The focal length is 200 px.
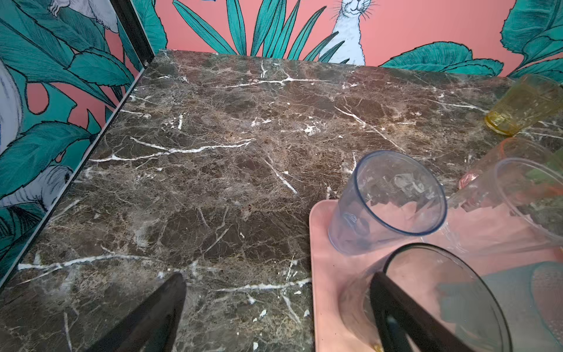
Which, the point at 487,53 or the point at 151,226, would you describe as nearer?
the point at 151,226

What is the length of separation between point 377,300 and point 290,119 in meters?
0.370

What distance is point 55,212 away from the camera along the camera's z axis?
0.979 feet

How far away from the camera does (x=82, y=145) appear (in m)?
0.400

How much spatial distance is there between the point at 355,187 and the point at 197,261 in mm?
228

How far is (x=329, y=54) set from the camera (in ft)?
1.777

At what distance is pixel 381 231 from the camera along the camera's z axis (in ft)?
0.572

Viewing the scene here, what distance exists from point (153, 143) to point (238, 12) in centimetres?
35.3

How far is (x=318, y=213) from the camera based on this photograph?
1.007 feet

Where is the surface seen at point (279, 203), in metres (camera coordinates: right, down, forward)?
(0.006, 0.051, 0.325)

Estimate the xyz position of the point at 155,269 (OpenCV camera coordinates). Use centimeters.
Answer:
(-16.2, 12.5, 26.7)

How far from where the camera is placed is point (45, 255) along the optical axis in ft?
0.881

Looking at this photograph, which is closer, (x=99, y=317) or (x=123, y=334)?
(x=123, y=334)

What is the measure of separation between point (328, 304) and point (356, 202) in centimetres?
14.9

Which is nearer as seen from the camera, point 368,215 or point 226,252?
point 368,215

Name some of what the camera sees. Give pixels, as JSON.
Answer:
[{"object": "smoky glass", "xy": [456, 289]}]

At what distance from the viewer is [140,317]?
0.068 metres

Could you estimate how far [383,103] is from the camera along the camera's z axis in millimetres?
467
